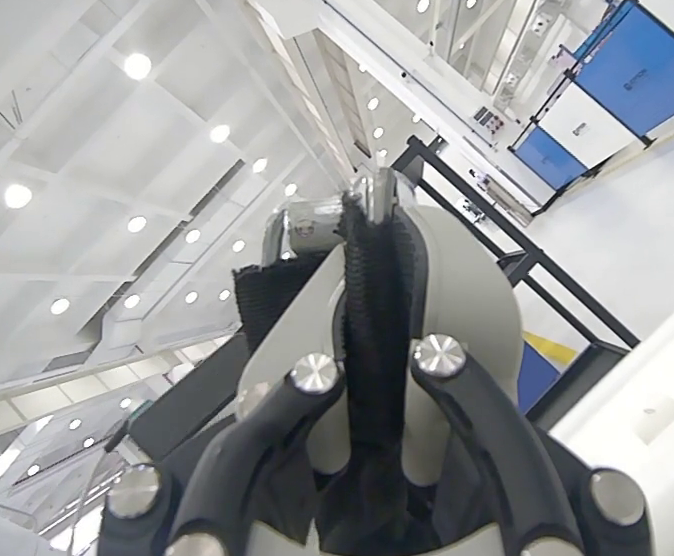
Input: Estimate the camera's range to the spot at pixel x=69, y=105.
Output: About 168.1 in from the camera.
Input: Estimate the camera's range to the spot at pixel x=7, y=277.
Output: About 203.1 in from the camera.
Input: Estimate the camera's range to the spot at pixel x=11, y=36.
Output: About 136.5 in from the camera.
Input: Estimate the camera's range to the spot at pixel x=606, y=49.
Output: About 153.7 in from the camera.
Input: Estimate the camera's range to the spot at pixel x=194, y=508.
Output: About 2.8 in from the camera.
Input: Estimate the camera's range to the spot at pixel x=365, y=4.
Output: About 168.5 in from the camera.
